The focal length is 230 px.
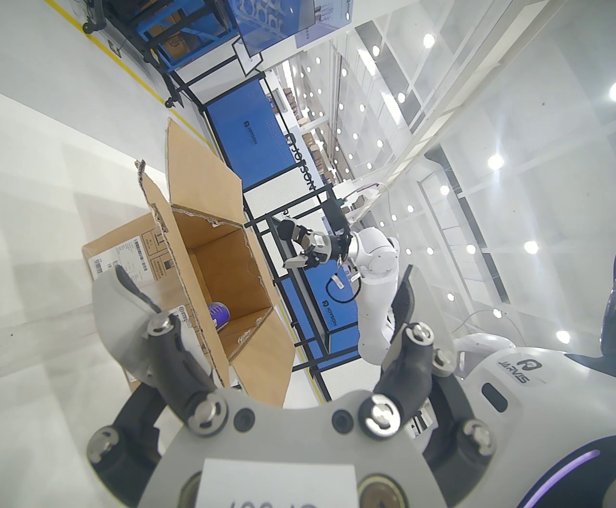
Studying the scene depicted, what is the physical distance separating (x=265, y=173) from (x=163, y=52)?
179.6 centimetres

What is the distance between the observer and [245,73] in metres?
2.69

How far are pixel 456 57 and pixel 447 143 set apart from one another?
151.8 cm

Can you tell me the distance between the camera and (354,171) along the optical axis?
5743 mm

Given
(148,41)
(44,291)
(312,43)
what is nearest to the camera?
(44,291)

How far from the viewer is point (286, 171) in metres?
3.32

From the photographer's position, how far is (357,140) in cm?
557.6

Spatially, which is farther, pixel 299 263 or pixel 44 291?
pixel 299 263

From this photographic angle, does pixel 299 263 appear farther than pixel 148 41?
No

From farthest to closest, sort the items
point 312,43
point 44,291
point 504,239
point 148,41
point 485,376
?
point 504,239
point 312,43
point 148,41
point 485,376
point 44,291

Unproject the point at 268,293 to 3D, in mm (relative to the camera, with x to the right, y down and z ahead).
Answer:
(-67, 92, 602)

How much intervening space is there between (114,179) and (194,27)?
3102mm

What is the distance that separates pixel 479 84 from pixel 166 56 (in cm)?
445.7

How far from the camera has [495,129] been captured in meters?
3.45

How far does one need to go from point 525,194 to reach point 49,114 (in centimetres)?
550.8

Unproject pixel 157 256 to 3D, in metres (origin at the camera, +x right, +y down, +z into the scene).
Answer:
(-0.190, -0.002, 0.314)

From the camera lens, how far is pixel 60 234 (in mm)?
306

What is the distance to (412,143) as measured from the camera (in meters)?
4.38

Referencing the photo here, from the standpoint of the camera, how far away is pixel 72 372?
25.7 centimetres

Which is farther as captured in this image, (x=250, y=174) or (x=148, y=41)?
(x=250, y=174)

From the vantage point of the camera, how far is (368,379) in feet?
10.54

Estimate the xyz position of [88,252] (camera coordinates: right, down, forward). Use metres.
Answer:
(-0.306, -0.009, 0.329)

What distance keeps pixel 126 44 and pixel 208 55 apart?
104.2 cm
